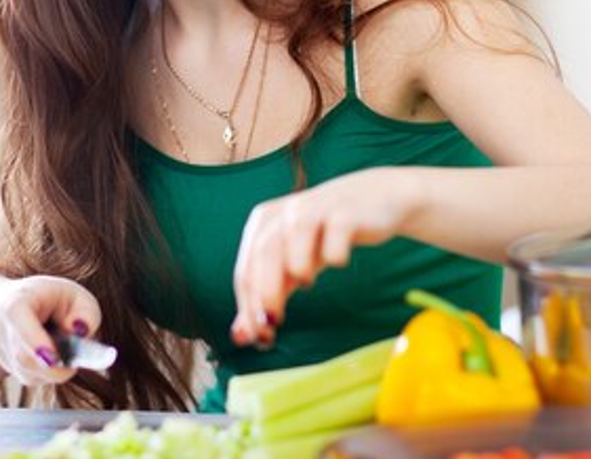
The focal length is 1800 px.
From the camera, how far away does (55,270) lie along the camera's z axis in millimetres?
1984

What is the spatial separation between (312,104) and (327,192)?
72 cm

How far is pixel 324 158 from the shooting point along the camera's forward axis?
6.51 feet

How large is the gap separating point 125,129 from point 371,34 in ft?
1.08

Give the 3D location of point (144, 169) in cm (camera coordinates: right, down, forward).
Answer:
(-18, -7, 208)

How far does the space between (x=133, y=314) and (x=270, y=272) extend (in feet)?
2.60

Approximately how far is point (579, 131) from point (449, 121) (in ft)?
1.08

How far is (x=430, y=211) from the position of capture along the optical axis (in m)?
1.41

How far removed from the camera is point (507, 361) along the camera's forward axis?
125 cm

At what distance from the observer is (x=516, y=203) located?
5.04 ft

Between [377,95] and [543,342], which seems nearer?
[543,342]

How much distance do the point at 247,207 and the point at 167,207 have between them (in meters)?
0.11

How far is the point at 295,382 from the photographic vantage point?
4.25 ft

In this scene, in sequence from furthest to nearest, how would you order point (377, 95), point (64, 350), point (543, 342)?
point (377, 95), point (64, 350), point (543, 342)

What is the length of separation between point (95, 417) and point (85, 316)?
0.29 feet

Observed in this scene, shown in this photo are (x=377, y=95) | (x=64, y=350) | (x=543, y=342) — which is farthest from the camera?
(x=377, y=95)

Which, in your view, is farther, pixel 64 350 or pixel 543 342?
pixel 64 350

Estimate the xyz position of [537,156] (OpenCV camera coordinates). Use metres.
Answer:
(0.23, -0.07, 1.71)

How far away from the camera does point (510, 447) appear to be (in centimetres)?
111

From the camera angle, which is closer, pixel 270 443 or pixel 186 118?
pixel 270 443

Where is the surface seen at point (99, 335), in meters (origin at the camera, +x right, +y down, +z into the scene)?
(-0.22, 0.12, 2.00)

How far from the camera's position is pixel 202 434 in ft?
4.23

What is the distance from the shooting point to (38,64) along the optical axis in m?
2.05
